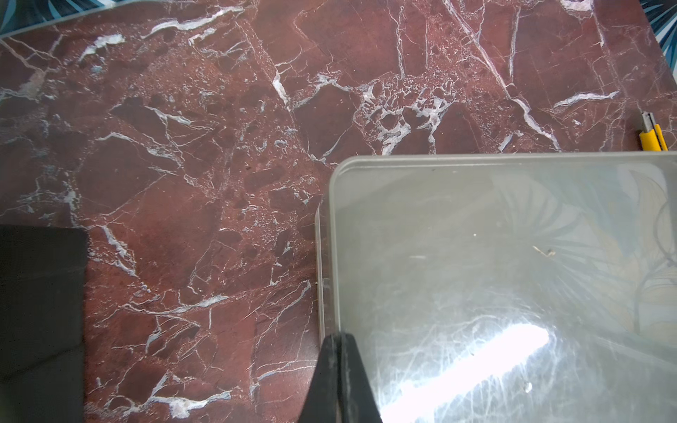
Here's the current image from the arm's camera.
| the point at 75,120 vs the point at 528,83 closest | The point at 75,120 |
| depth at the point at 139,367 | 27.0 cm |
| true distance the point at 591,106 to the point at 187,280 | 63.8 cm |
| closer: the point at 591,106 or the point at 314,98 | The point at 314,98 |
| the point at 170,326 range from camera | 27.8 cm |
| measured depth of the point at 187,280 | 28.4 cm |
